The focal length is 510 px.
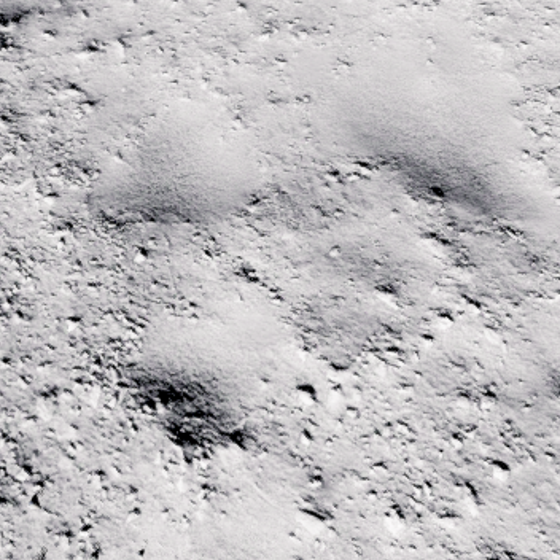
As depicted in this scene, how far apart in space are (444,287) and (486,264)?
0.91ft

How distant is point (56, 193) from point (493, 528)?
2940mm

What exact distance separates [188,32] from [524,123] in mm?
2410

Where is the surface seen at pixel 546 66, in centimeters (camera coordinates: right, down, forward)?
(179, -146, 334)

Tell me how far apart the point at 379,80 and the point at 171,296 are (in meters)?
2.00

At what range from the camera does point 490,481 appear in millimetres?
2524

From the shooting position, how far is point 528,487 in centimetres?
251

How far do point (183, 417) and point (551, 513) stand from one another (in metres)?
1.74

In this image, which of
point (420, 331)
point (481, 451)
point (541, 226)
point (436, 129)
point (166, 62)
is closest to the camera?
point (481, 451)

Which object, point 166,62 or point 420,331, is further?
point 166,62

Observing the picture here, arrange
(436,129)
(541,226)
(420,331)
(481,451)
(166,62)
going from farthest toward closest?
1. (166,62)
2. (436,129)
3. (541,226)
4. (420,331)
5. (481,451)

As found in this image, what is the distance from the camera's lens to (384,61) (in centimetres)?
341

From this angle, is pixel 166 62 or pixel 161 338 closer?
pixel 161 338

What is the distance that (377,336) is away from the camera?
109 inches

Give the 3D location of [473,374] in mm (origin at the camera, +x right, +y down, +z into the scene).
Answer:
(971, 457, 2688)

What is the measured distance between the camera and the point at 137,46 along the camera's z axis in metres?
3.52

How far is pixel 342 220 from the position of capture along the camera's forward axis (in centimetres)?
300

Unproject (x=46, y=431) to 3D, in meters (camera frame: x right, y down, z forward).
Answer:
(-1.17, 0.74, 2.62)

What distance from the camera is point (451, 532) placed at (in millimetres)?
2458

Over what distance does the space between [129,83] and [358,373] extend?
2.45 metres

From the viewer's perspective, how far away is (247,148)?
319 centimetres

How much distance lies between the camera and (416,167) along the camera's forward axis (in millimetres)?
3115

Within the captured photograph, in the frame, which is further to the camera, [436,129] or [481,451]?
[436,129]
